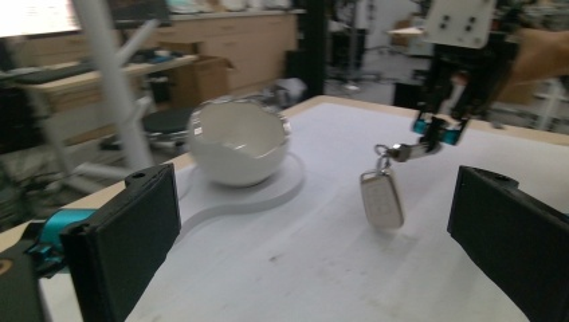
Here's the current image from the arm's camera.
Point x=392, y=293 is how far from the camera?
0.256 m.
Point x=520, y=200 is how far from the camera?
0.069 m.
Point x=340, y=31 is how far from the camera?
3.711 m.
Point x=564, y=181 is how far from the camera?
0.401 m.
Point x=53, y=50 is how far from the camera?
1.766 m.
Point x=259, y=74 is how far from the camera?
3.279 m.
